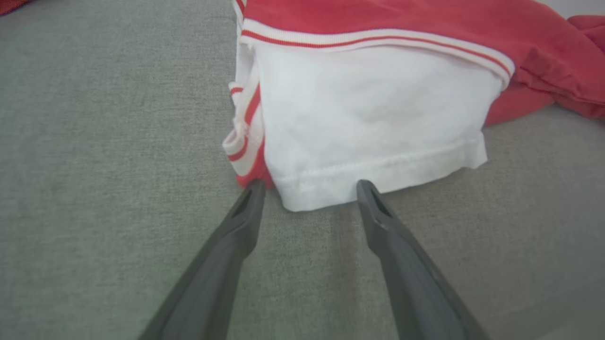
distance between the surface at <213, 193> and the white hem at <378, 165> (cm): 8.5
the surface at <367, 290> to the surface at <555, 93> dist (cm): 21.6
the surface at <247, 327> / the surface at <398, 281> distance (cm): 6.8
the white hem at <378, 165> depth estimate (cm): 12.0
lens-to-surface at <555, 93> distance (cm): 16.9
the surface at <237, 246> observed depth (cm): 7.7
less depth (the surface at <367, 290> vs the surface at <398, 281>): surface at <398, 281>
range to the surface at <247, 327> (cm): 9.8
